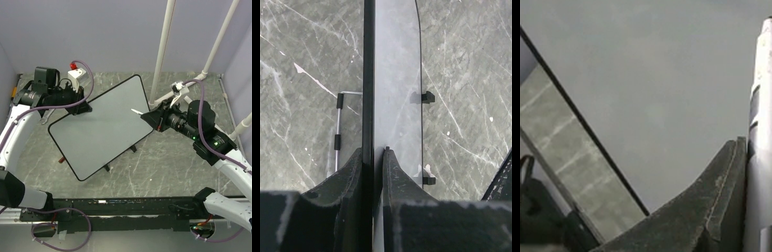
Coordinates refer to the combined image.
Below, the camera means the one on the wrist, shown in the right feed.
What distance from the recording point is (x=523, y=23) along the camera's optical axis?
1.400 ft

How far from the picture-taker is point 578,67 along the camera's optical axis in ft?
1.425

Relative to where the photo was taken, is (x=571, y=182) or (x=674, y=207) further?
(x=571, y=182)

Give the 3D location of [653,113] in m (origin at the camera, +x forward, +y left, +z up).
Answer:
(0.434, -0.007, 0.010)

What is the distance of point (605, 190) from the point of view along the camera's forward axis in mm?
645

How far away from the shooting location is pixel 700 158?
0.443m

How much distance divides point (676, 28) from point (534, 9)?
10.6cm

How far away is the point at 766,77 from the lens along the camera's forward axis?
0.149m

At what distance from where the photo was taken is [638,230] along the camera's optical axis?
0.092 m

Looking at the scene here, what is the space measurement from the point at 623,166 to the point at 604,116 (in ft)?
0.175

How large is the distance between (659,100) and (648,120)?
26mm

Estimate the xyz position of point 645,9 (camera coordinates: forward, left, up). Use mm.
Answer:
(368, 0, 75)

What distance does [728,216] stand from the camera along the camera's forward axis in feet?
0.323

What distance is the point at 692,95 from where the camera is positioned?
0.403 meters

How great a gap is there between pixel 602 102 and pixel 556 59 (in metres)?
0.046
